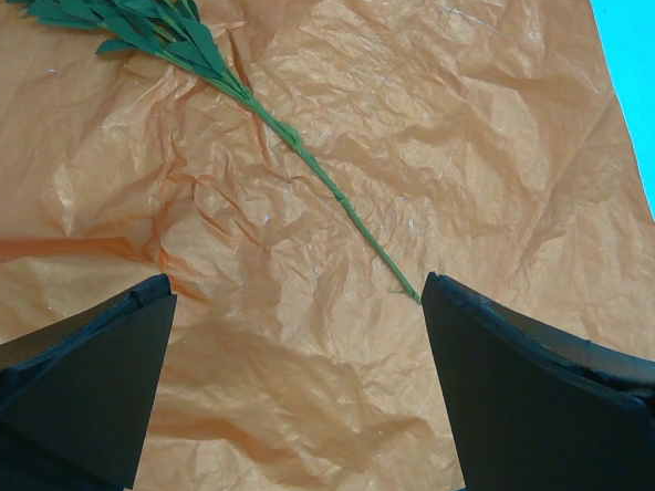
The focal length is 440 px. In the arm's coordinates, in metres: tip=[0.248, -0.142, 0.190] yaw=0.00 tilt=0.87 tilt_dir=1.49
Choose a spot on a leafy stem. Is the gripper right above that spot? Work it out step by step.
Leafy stem: pixel (323, 179)
Going straight down, the gripper lands at: (282, 252)
Offset right in the picture ≈ 0.031 m
Offset up in the picture ≈ 0.054 m
Picture right, in the arm's axes = (cos(yaw), sin(yaw)) = (cos(0.00), sin(0.00)) = (1.000, 0.000)
Picture up, in the arm's axes = (-sin(yaw), cos(yaw)) = (0.000, 1.000)
Move = offset right * picture right + offset up * picture up = 0.031 * (1.000, 0.000) + 0.054 * (0.000, 1.000) = (0.031, 0.054) m
New position = tip + move = (0.248, -0.142) + (0.031, 0.054) = (0.279, -0.088) m
Distance to move = sqrt(0.031^2 + 0.054^2) = 0.062 m
Lined up (within 0.02 m)? 0.062 >= 0.02, so no
